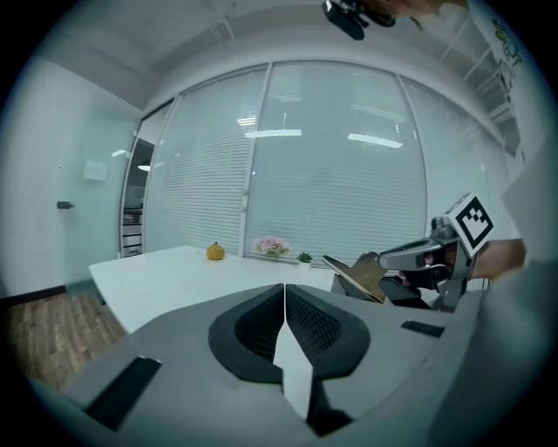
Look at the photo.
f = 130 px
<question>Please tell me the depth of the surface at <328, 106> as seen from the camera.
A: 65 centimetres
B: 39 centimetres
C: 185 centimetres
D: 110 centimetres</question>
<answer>A</answer>
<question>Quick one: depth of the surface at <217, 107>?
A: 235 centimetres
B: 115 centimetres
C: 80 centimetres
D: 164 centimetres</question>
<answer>C</answer>
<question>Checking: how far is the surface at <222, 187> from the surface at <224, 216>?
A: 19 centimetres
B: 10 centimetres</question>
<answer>A</answer>
